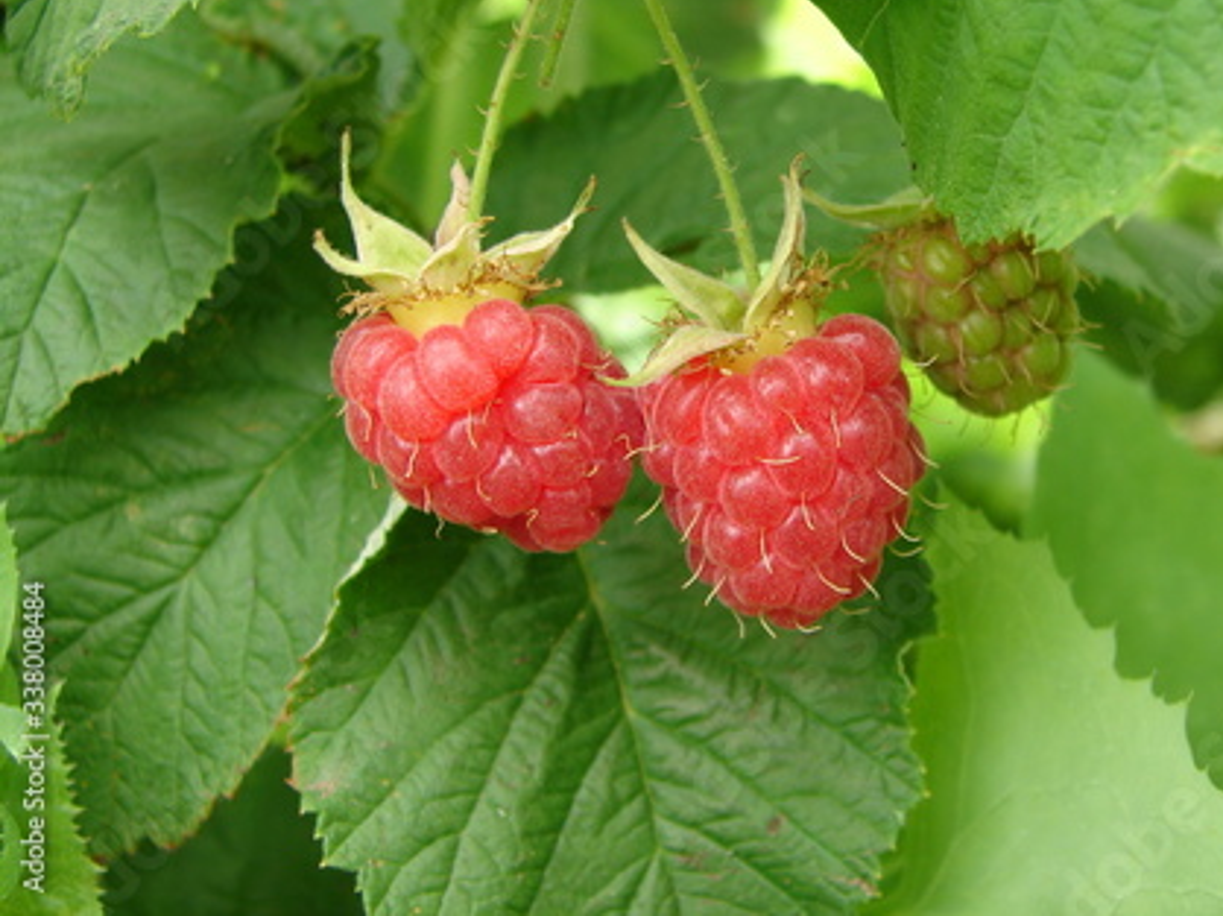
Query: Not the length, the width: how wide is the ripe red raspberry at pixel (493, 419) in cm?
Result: 2.1
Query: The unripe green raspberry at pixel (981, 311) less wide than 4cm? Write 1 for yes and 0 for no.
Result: 1
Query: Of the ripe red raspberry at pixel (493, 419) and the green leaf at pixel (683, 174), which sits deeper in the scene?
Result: green leaf
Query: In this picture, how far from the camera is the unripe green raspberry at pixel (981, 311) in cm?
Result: 19.4
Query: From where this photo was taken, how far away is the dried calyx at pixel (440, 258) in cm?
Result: 18.1
